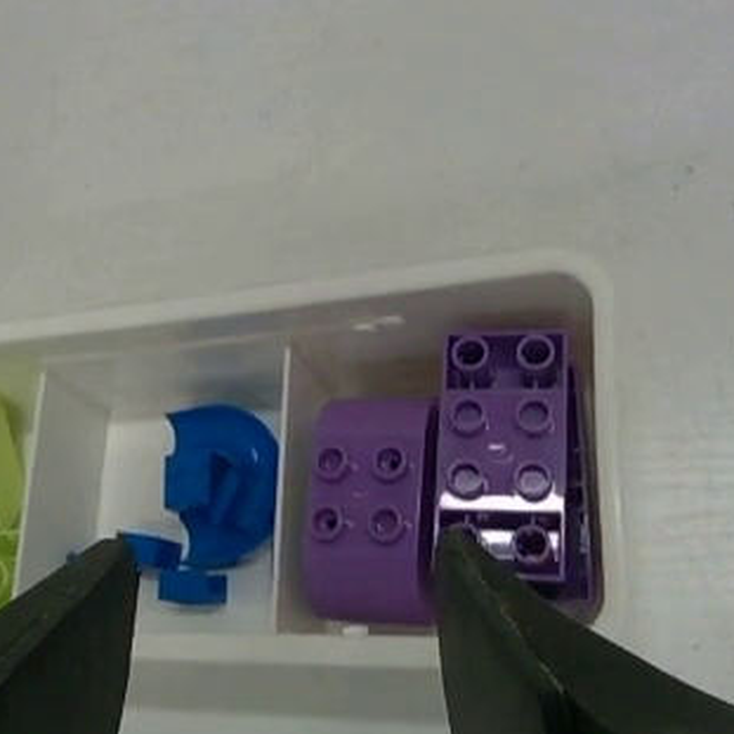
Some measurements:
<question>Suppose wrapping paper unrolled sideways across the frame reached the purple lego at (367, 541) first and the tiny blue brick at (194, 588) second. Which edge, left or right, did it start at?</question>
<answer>right</answer>
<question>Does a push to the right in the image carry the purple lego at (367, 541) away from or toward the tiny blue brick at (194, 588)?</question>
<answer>away from</answer>
